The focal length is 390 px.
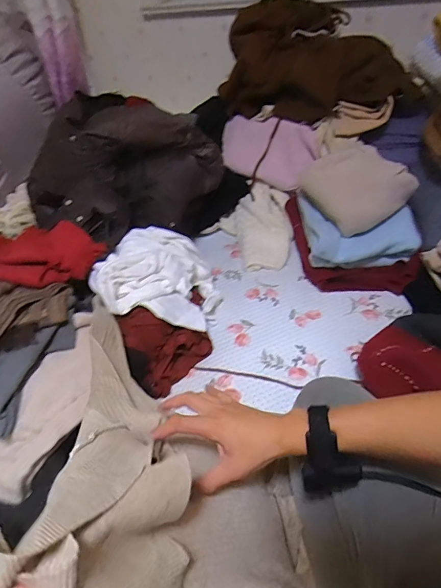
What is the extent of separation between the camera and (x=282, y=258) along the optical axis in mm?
1037

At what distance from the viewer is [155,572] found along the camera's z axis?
323mm

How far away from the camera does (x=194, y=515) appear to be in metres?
0.447

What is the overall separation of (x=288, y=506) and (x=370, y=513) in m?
0.117

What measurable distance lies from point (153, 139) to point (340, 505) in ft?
2.901

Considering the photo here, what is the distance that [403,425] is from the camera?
0.418 m

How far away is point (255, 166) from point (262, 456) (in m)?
0.985

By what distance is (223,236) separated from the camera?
1173 millimetres

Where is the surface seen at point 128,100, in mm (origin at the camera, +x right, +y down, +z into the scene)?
(-257, -541, 1087)

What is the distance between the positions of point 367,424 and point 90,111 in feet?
3.209

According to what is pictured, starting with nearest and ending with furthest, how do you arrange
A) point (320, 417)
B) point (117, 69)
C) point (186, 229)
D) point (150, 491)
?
point (150, 491)
point (320, 417)
point (186, 229)
point (117, 69)

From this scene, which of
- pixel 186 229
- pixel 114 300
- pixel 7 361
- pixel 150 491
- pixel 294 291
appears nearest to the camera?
pixel 150 491

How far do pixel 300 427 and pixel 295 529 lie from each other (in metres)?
0.177

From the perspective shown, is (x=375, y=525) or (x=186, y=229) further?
(x=186, y=229)

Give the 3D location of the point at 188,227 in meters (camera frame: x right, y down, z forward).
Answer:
(-0.093, -0.196, 1.146)

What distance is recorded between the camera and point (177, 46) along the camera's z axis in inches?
61.63

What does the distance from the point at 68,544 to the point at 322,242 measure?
767 mm

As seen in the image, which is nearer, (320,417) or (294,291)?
(320,417)

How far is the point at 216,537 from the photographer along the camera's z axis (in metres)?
0.439

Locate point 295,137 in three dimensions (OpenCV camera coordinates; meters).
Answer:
(0.214, -0.443, 1.091)

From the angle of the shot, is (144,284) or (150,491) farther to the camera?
(144,284)

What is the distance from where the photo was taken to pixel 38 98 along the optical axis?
1451 mm

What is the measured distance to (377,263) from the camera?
3.018 feet
